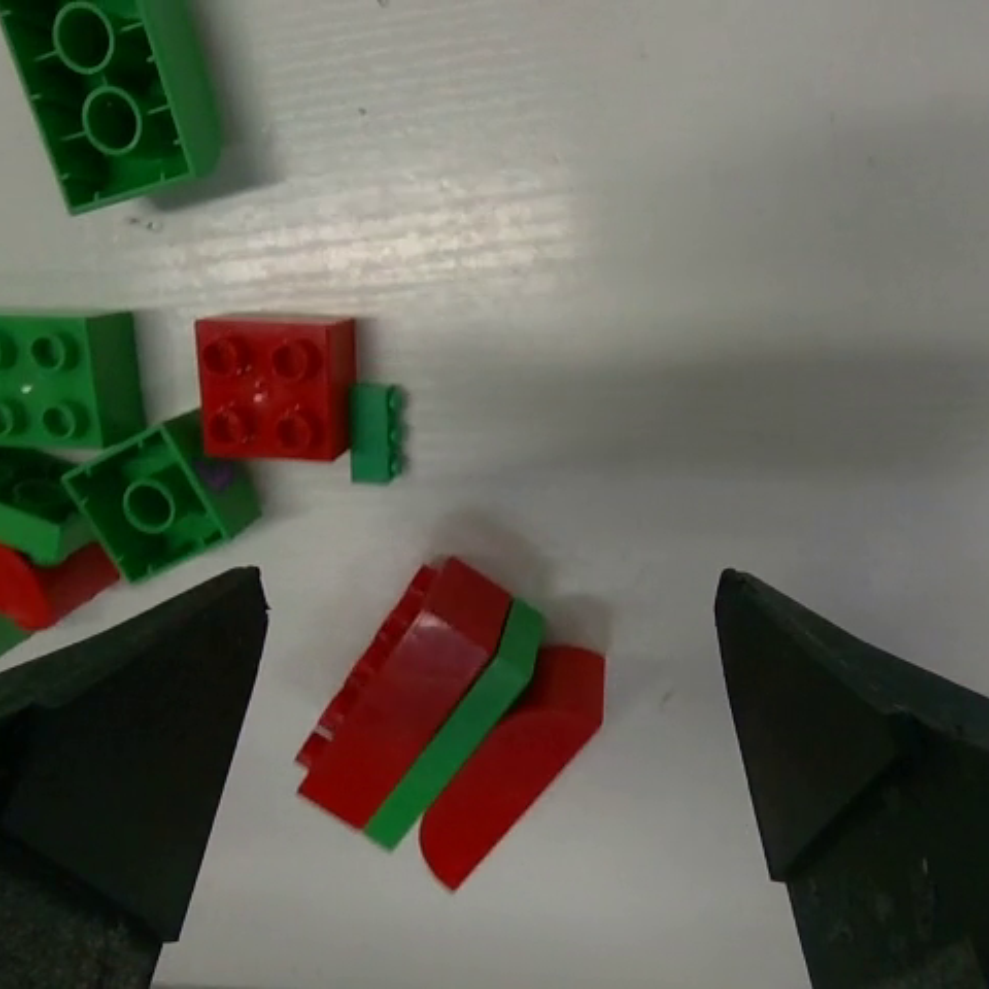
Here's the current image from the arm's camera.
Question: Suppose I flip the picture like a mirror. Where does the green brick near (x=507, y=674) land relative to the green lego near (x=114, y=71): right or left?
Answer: left

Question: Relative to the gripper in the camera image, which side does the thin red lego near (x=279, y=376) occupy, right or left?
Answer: left

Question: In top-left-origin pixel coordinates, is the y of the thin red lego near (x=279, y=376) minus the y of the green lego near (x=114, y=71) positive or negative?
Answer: positive

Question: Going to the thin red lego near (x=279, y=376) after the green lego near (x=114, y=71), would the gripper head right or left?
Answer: right

